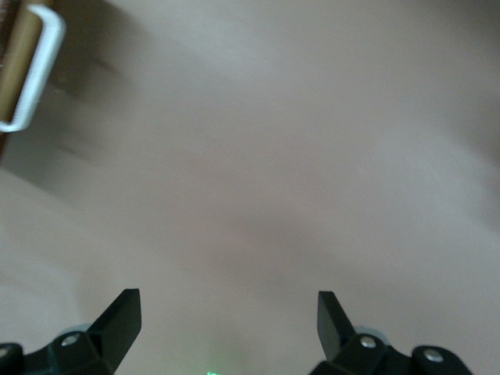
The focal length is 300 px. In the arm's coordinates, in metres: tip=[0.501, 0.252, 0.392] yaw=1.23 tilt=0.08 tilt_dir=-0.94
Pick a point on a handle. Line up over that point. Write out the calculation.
Handle: pixel (52, 23)
Spot straight below the gripper: (254, 180)
Offset right in the picture: about -0.253 m
Offset up in the picture: about 0.228 m
Picture right, in the arm's axes = (cos(yaw), sin(yaw)) = (cos(1.23), sin(1.23)) = (0.334, 0.942)
Picture up, in the arm's axes = (-sin(yaw), cos(yaw)) = (-0.942, 0.334)
Move = offset right * picture right + offset up * picture up = -0.253 * (0.334, 0.942) + 0.228 * (-0.942, 0.334) = (-0.299, -0.162) m
Target = tip + move = (0.501, 0.252) + (-0.299, -0.162) = (0.202, 0.090) m
Distance to move = sqrt((-0.299)^2 + (-0.162)^2) = 0.340 m
Already lined up (within 0.02 m)? 0.340 >= 0.02, so no
